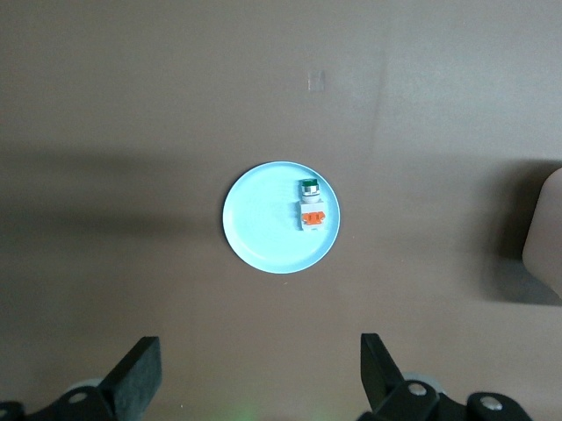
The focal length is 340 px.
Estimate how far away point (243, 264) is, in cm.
57.2
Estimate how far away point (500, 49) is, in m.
0.49
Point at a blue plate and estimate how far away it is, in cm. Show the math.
Location: (264, 232)
Edge pixels: (223, 217), (339, 217)
Span in the image = 339 - 223 = 116 px
Real span ≈ 18.3 cm
Distance from the camera = focal length × real span / span in the image = 340 × 18.3 / 116 = 53.6 cm
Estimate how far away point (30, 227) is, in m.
0.55
